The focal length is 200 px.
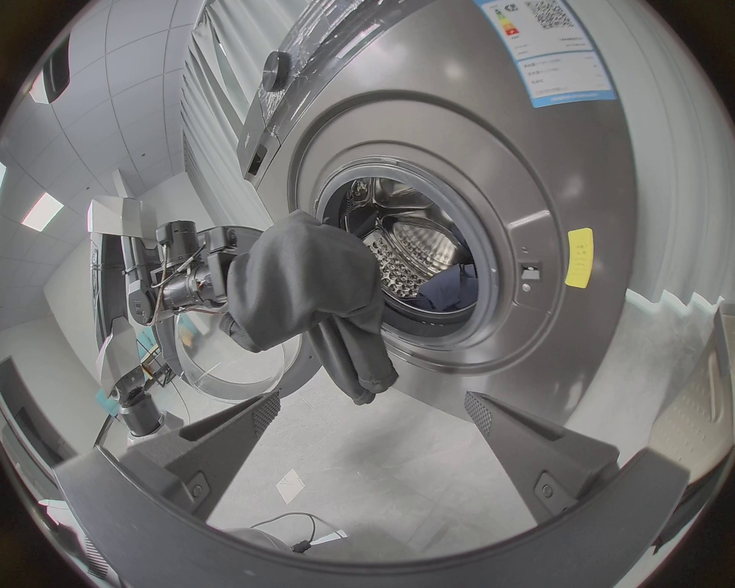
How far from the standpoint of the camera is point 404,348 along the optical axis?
0.418 metres

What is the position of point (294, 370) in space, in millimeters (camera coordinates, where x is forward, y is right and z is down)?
(464, -184, 194)

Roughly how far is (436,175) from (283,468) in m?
0.874

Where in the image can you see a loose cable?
(313,534)

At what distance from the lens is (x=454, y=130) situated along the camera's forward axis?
13.0 cm

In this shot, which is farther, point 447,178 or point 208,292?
point 208,292

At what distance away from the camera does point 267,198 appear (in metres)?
0.395

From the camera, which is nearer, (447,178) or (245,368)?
(447,178)

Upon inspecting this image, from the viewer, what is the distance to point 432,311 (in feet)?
1.362

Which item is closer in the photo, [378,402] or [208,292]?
[208,292]

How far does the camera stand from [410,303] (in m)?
0.454

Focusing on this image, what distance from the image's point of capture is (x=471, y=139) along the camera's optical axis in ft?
0.415

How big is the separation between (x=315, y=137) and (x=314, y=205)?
12.0cm

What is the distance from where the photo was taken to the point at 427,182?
17.5cm

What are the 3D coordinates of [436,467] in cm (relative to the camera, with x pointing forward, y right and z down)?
(38.3, 17.1, 43.6)

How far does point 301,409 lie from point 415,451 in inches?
19.67

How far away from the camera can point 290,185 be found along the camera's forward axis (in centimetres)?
31.4

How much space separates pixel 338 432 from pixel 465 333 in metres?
0.567
